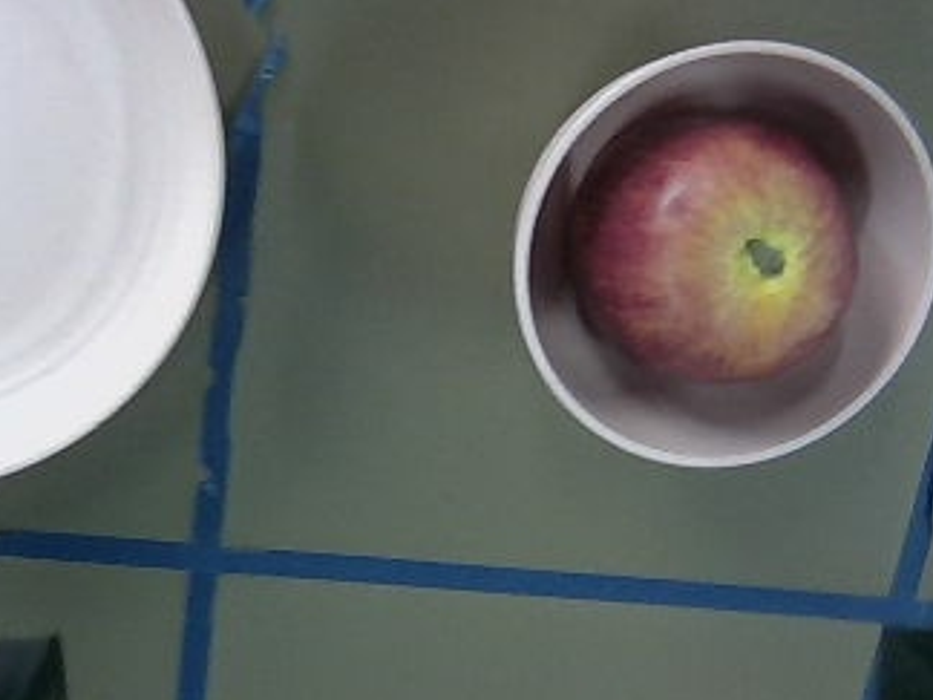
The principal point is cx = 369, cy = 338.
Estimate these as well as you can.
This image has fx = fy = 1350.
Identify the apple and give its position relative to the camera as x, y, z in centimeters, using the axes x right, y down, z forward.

(9.0, -2.5, 35.3)

